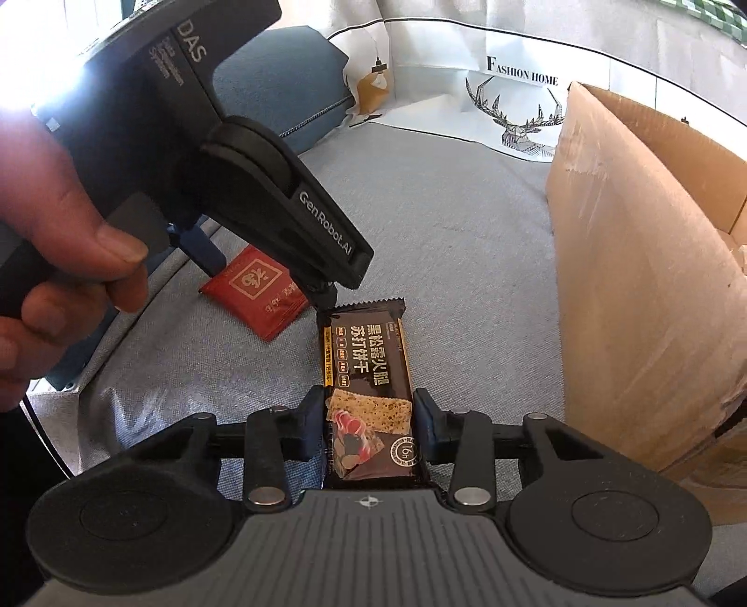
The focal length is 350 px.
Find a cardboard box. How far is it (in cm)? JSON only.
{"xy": [644, 280], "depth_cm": 10.0}
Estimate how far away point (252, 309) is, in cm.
21.0
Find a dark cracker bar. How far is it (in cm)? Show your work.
Location: (369, 402)
Opposite edges: (326, 398), (411, 390)
Span in the image = sqrt((411 - 326)^2 + (398 - 390)^2) = 85 px
True span ≈ 3.2 cm
Depth = focal length * true span / span in the image = 350 * 3.2 / 85 = 13.2 cm
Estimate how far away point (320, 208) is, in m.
0.130
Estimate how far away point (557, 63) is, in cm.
40.4
